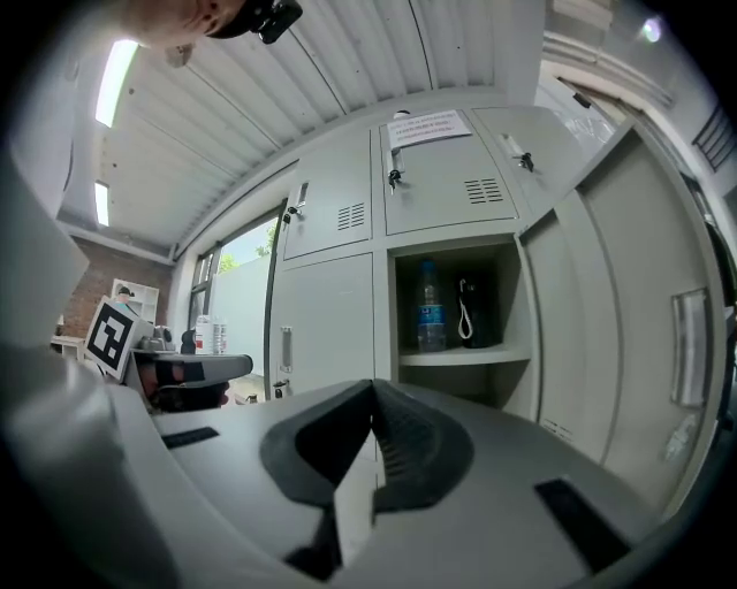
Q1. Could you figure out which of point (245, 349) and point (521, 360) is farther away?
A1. Point (245, 349).

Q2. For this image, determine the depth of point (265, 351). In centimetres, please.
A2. 139 cm.

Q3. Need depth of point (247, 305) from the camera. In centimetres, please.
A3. 171 cm.

